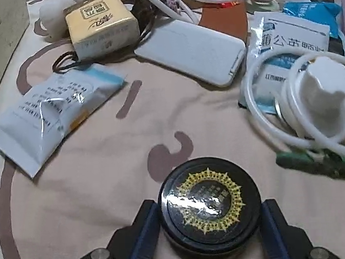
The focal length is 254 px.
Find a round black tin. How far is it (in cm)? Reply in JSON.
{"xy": [209, 204], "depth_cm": 10.3}
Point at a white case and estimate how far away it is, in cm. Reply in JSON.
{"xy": [193, 51], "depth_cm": 16.5}
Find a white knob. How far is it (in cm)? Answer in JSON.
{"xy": [325, 91], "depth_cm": 11.6}
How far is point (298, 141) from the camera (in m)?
0.133
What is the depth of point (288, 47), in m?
0.156
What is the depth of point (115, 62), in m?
0.167
